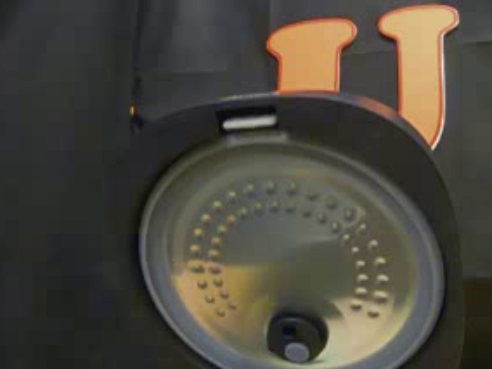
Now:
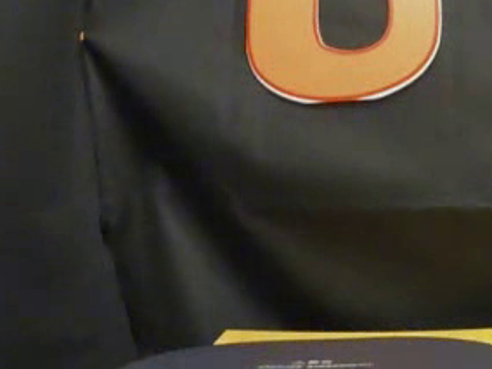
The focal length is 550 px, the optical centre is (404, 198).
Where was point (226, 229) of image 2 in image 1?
hidden
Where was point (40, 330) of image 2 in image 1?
[86, 366]
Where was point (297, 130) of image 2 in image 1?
hidden
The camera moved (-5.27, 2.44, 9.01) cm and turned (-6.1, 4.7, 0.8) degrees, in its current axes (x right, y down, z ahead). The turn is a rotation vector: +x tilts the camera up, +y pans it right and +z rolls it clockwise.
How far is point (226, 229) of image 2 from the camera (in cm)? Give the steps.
Same point in image 1: hidden, so can't triangulate
Depth by eye ≈ 72.0 cm
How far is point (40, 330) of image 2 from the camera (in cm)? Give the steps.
Same point in image 1: (86, 366)
Lens distortion: too large to triangulate
Depth by eye ≈ 65.8 cm
